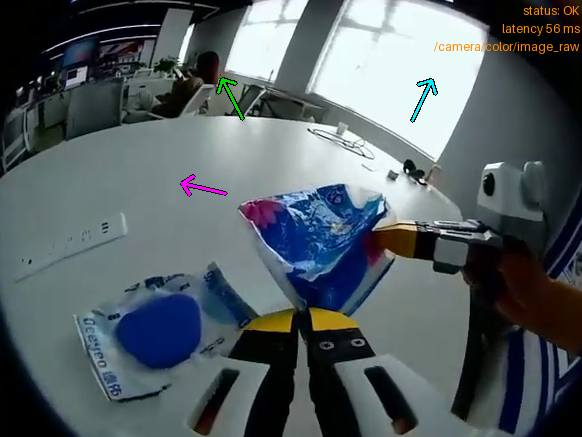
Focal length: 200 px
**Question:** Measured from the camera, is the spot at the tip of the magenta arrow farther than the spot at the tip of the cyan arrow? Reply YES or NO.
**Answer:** NO.

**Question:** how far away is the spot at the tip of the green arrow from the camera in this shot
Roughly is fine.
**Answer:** 331 cm.

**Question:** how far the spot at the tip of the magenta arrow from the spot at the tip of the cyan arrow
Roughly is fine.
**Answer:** 224 cm.

